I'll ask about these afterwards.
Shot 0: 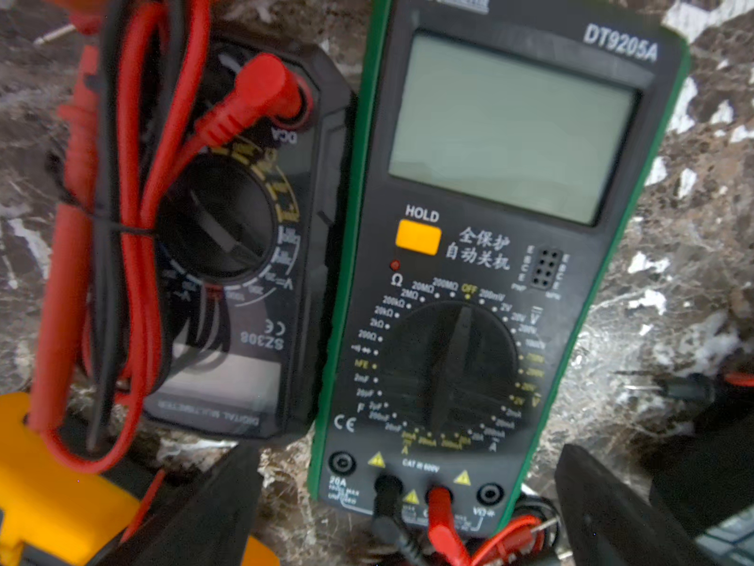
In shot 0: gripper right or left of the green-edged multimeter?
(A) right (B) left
B
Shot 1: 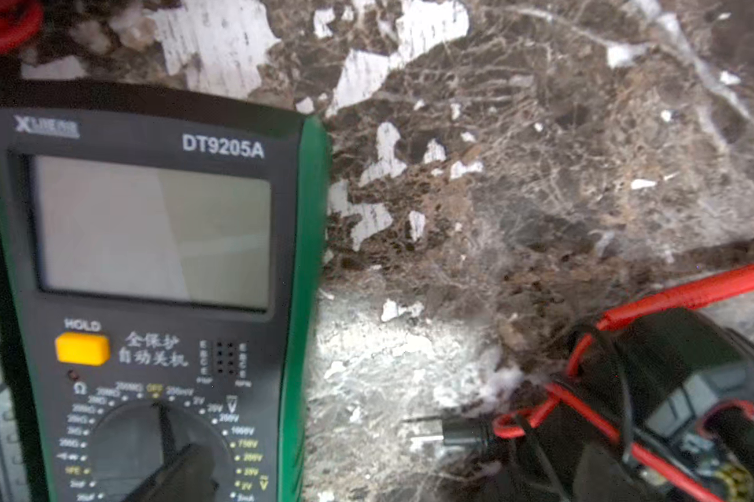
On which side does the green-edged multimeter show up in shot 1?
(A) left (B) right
A
